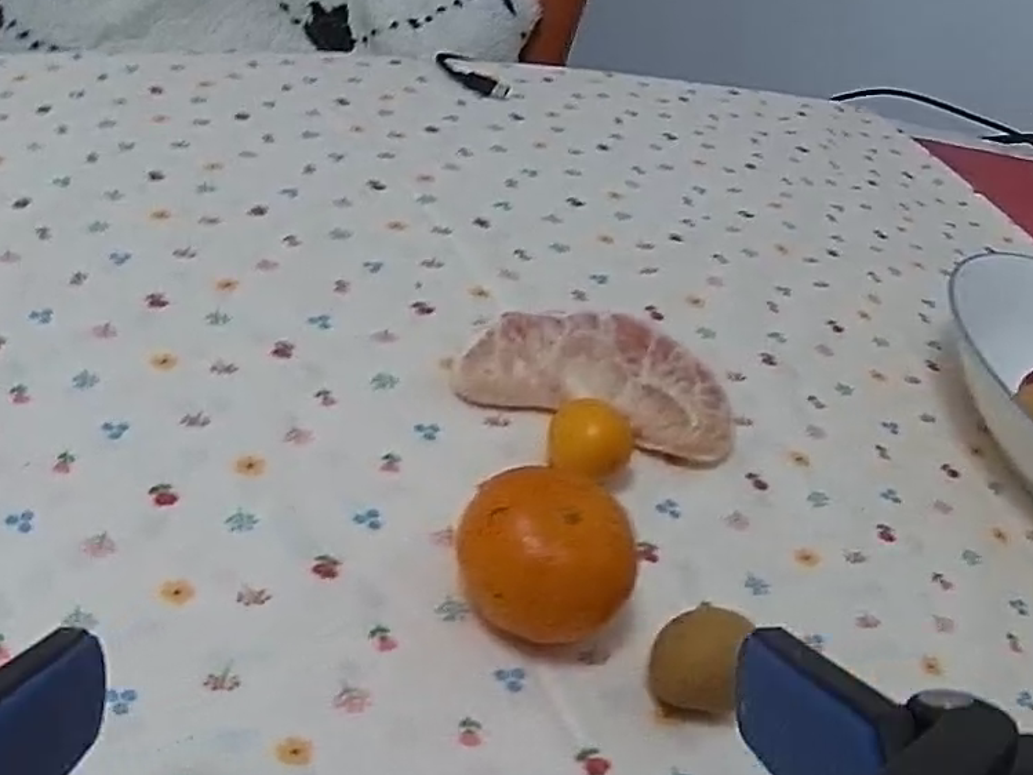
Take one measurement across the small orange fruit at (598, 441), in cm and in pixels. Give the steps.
Real span: about 2.5 cm
Edge pixels: (549, 424), (632, 453)
Span in the image = sqrt((632 - 549)^2 + (453 - 424)^2) = 88 px
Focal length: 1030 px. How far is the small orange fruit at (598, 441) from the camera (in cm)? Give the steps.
Depth = focal length * real span / span in the image = 1030 * 2.5 / 88 = 29.3 cm
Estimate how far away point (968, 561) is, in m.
0.297
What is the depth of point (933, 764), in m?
0.081
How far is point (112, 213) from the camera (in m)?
0.357
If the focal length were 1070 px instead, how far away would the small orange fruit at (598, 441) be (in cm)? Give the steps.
Depth = focal length * real span / span in the image = 1070 * 2.5 / 88 = 30.4 cm
